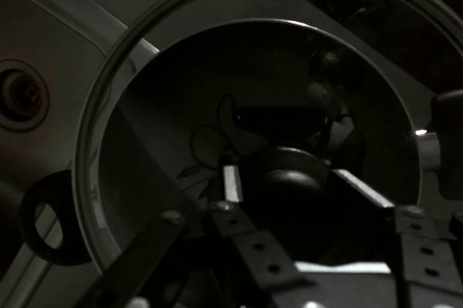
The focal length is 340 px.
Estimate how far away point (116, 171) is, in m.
0.223
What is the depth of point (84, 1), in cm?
34.4
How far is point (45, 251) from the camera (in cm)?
30.2
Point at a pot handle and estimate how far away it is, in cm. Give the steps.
Position in the image: (50, 192)
Opposite edges: (40, 180), (60, 264)
Size in the image = √((60 − 40)² + (264 − 180)²) = 86 px
True size ≈ 7.8 cm
Depth = focal length × true size ÷ size in the image = 340 × 7.8 ÷ 86 = 30.8 cm
